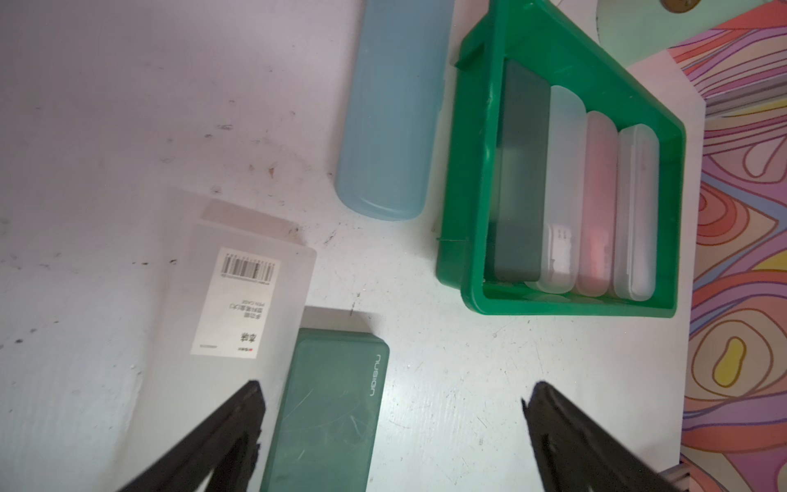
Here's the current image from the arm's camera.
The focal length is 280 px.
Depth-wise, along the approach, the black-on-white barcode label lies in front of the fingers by 6.1 centimeters.
